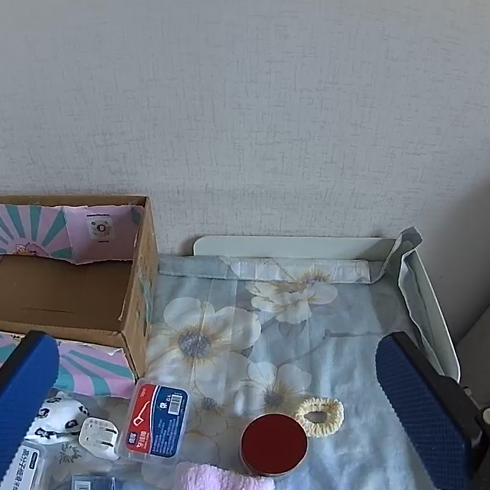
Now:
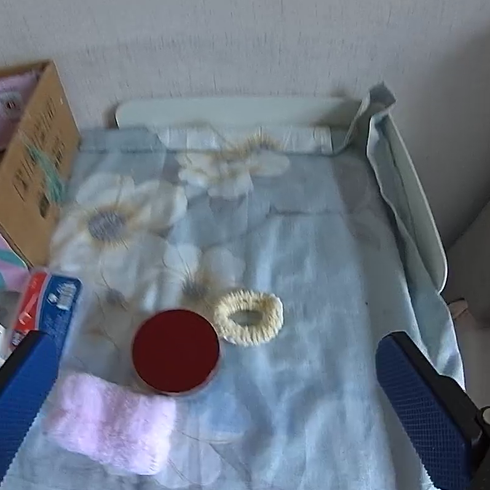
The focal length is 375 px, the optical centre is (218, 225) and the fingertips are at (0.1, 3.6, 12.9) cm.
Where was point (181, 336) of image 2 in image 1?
[279, 434]
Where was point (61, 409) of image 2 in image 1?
out of view
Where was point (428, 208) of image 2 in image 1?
[444, 324]
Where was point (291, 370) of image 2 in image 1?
[348, 453]
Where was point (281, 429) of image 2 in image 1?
out of view
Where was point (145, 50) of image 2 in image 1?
[228, 197]
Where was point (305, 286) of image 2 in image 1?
[355, 392]
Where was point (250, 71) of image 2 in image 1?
[310, 217]
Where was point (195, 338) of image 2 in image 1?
[290, 434]
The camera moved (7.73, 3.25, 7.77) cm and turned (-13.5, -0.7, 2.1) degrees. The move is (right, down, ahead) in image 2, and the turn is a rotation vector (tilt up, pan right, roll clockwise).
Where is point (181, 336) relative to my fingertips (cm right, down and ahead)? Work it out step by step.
Same point in image 1: (279, 434)
Lens distortion: too large to triangulate
Depth ≈ 21.4 cm
Right of the camera ≈ -2.2 cm
Down from the camera ≈ 6.5 cm
Offset = (right, down, depth) - fingertips = (-2.2, 6.5, 21.4) - (0.1, 3.6, 12.9) = (-2.3, 2.9, 8.5) cm
Is that point where the fingertips would close? no
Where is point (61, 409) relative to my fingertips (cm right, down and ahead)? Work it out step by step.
Same point in image 1: out of view, so can't triangulate
Depth ≈ 18.9 cm
Right of the camera ≈ -9.3 cm
Down from the camera ≈ 10.9 cm
Offset = (right, down, depth) - fingertips = (-9.3, 10.9, 18.9) - (0.1, 3.6, 12.9) = (-9.4, 7.3, 6.0) cm
Is that point where the fingertips would close? no
